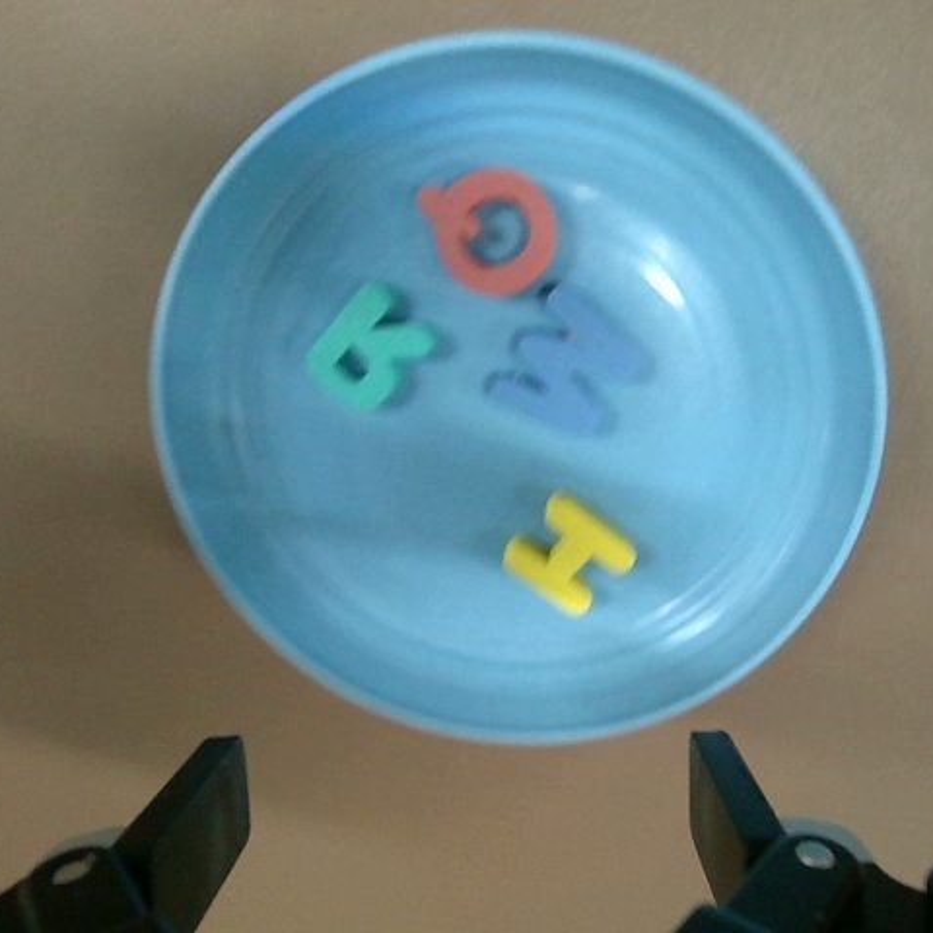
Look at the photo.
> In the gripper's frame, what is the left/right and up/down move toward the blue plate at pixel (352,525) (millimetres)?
Aligning the claw with the blue plate at pixel (352,525) in gripper coordinates takes 41 millimetres left and 33 millimetres up.
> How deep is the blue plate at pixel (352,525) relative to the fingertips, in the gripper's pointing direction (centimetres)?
Still 7.7 centimetres.
